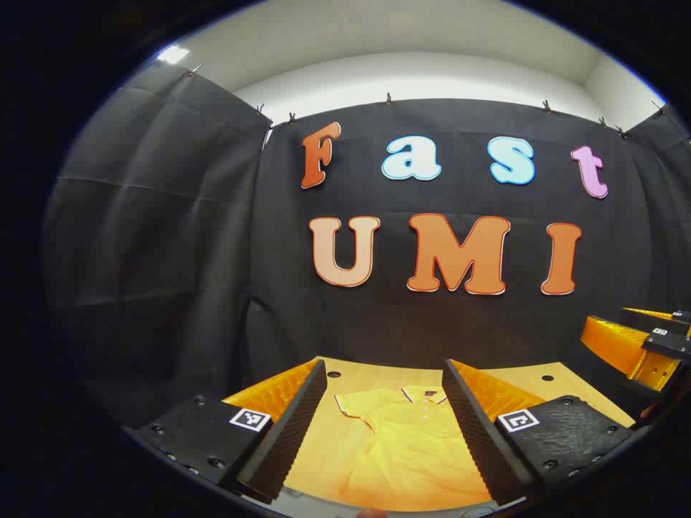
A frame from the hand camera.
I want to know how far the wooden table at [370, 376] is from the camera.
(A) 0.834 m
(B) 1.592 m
A
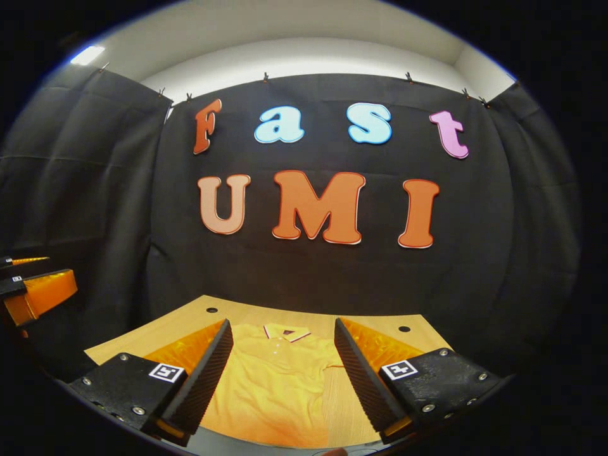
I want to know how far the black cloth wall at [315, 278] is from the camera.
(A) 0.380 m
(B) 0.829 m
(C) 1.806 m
B
